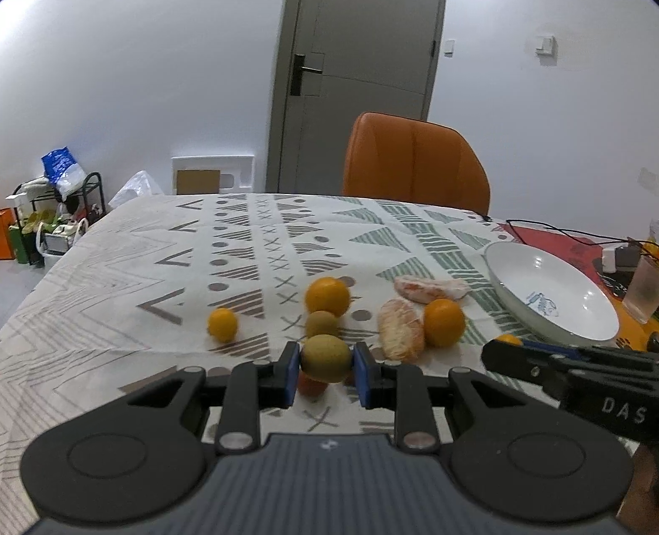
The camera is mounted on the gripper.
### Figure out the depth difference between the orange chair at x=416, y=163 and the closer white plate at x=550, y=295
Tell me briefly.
Estimated 487 millimeters.

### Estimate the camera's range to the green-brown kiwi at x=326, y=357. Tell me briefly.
141 millimeters, roughly.

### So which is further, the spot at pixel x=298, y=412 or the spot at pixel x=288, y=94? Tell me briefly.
The spot at pixel x=288, y=94 lies farther out.

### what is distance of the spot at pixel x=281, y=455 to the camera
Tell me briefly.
54 millimeters.

